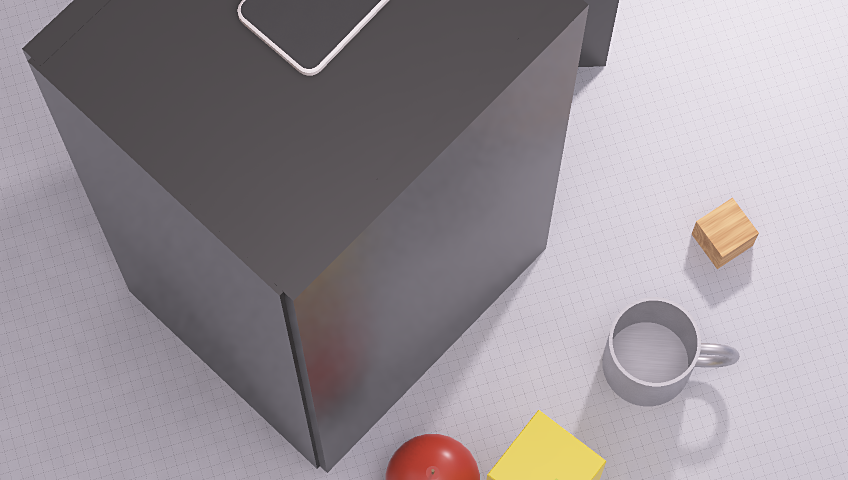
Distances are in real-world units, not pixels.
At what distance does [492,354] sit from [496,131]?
496 millimetres

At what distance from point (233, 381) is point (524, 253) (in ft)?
0.892

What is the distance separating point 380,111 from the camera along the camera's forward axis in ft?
5.094

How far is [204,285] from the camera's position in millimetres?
1732

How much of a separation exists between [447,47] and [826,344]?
663 mm

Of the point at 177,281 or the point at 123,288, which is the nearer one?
the point at 177,281

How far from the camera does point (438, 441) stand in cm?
200.4

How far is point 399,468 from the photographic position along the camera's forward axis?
199.6 cm

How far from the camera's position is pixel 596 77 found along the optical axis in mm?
2165

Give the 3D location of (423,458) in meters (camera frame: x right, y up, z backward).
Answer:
(0.000, -0.182, -1.991)

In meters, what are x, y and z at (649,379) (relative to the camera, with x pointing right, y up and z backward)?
(0.196, -0.121, -2.080)

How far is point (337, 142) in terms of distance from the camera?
1.547 m

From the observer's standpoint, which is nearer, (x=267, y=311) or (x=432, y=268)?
(x=267, y=311)

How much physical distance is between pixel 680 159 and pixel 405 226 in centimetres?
58.4

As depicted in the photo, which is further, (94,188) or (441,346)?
(441,346)

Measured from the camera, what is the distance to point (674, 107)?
7.075 feet

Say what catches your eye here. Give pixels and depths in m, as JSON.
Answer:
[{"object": "cube", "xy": [724, 233], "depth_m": 2.082}]

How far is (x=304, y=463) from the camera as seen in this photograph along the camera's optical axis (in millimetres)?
2063
